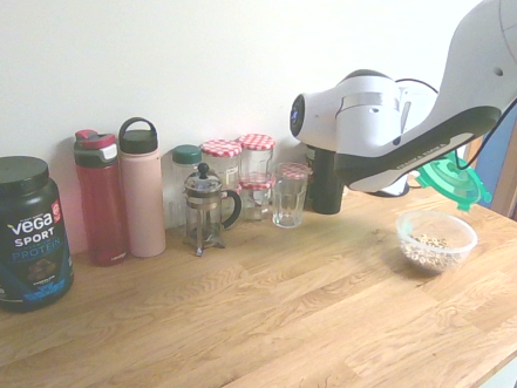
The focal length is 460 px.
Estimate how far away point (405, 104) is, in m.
0.810
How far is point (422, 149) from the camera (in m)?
0.566
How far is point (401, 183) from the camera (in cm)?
85.6
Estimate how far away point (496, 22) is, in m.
0.458
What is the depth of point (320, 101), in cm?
70.2
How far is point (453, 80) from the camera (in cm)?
51.1
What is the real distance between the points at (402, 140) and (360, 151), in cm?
7.3
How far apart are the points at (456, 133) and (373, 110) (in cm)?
15.1
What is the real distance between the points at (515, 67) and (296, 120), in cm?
34.7
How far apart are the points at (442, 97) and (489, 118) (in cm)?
5.6
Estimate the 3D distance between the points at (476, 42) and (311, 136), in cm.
30.3
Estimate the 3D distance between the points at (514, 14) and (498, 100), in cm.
8.9
